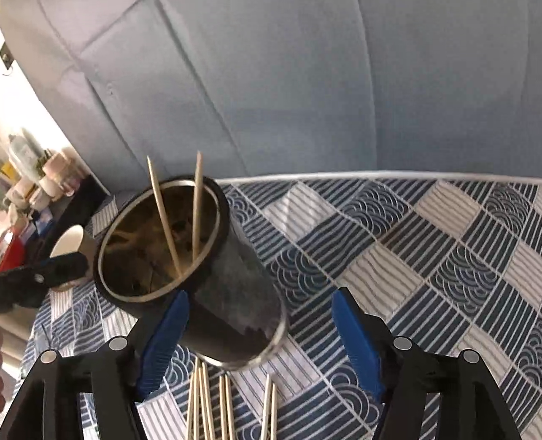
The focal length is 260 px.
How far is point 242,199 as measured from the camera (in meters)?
0.390

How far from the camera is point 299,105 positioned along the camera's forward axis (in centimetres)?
28.8

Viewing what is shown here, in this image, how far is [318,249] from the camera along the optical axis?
11.81 inches

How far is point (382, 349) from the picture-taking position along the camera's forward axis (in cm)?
7.2

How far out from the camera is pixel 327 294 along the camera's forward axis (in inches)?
10.29

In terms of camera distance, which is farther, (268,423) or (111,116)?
(111,116)

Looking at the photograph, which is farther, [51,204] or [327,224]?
[51,204]

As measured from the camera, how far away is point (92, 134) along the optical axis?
392 mm

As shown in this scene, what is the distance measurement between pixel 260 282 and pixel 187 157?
286 millimetres

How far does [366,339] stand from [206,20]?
310mm

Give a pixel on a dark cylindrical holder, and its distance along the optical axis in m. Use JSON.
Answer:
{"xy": [223, 296], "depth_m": 0.147}

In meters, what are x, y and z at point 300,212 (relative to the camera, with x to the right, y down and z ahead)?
(0.040, -0.010, 0.344)

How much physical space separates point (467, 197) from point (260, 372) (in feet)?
1.097

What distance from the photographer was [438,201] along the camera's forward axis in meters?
0.293

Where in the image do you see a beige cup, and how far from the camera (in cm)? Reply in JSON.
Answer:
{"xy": [69, 242], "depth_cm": 36.8}

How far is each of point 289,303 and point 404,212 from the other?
0.184 metres

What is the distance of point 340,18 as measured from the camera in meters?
0.193

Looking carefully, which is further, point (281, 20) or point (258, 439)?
point (281, 20)

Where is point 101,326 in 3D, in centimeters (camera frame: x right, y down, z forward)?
(-24.8, 15.7, 29.9)
